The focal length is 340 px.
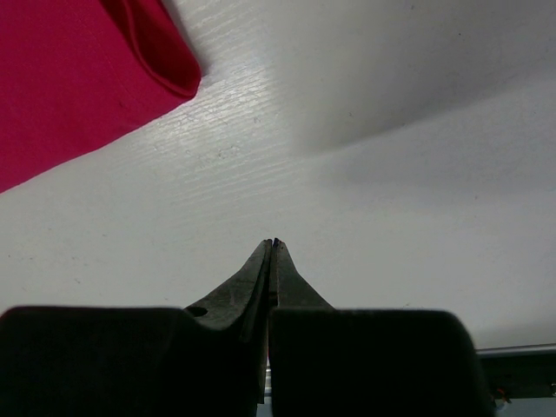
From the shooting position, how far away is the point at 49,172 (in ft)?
0.656

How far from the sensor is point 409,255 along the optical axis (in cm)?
21.7

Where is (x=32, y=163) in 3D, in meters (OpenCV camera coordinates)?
(-0.140, -0.024, 0.187)

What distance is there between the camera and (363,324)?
1.30 inches

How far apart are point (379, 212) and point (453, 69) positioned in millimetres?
83

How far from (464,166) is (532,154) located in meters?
0.030

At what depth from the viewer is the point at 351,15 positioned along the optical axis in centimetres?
12.9

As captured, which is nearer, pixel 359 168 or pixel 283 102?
pixel 283 102

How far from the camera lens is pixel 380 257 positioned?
0.221 metres

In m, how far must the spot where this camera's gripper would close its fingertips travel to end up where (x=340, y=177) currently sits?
0.058

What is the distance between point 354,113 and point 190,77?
73mm

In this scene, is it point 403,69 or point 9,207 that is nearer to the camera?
point 403,69

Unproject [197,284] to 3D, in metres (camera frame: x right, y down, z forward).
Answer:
(-0.068, 0.060, 0.264)

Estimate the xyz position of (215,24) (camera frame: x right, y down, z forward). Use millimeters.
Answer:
(-28, -73, 136)

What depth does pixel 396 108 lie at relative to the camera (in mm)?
152

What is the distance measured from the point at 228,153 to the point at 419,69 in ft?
0.318

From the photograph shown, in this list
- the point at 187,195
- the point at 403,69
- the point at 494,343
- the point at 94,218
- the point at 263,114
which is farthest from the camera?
the point at 494,343

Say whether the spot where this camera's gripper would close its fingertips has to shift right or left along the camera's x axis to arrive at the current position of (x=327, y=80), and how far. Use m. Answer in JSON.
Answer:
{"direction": "right", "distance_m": 0.023}

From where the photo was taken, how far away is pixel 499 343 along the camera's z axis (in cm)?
28.0

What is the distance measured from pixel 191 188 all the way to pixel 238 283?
0.113m

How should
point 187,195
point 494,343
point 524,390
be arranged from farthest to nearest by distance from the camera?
1. point 524,390
2. point 494,343
3. point 187,195

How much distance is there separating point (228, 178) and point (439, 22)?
12.1 cm

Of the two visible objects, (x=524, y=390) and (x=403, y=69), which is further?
(x=524, y=390)

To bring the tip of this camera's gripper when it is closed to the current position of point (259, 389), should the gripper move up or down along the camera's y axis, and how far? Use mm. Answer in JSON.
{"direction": "down", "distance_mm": 17}

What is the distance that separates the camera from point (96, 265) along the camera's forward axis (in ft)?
0.858

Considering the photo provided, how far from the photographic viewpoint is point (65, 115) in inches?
6.34

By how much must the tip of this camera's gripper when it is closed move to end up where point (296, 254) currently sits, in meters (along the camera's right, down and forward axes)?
(0.013, 0.014, 0.078)
